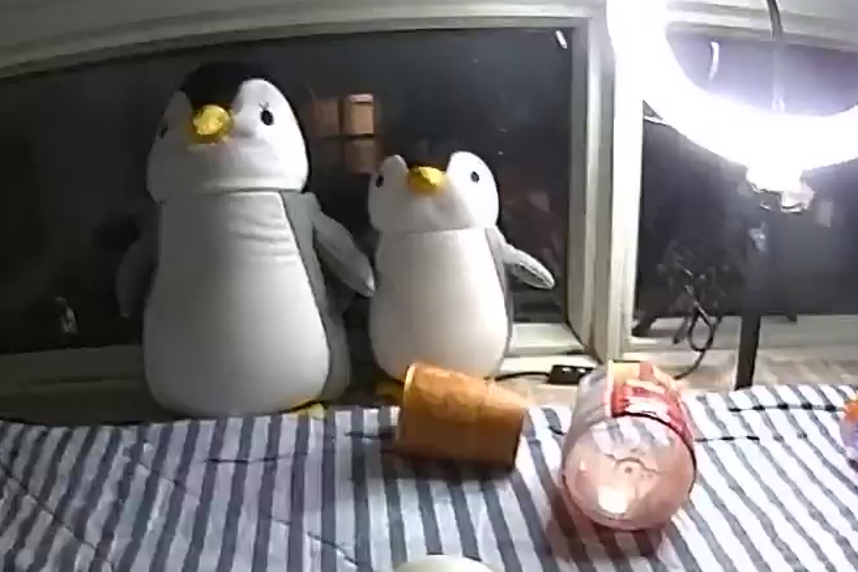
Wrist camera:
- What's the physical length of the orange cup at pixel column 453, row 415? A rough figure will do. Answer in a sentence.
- I make the orange cup at pixel column 453, row 415 about 84 mm.
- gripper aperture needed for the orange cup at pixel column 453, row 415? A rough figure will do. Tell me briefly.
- Roughly 58 mm.
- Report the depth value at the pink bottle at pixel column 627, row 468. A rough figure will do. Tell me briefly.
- 490 mm or so.
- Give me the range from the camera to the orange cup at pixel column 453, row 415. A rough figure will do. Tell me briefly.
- Estimated at 545 mm.
